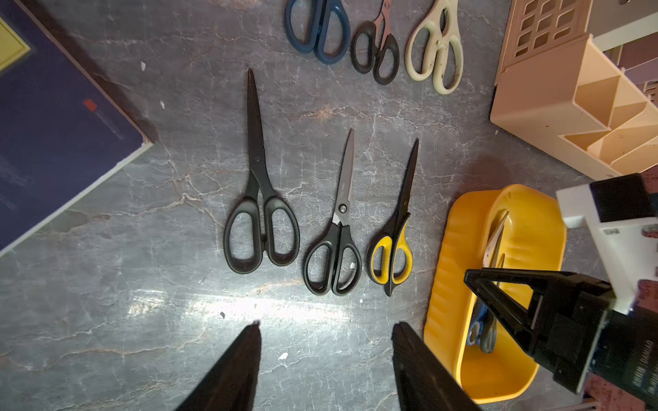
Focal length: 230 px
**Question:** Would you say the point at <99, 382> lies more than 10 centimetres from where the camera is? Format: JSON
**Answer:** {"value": true}

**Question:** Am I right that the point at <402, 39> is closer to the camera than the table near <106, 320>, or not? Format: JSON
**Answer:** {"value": false}

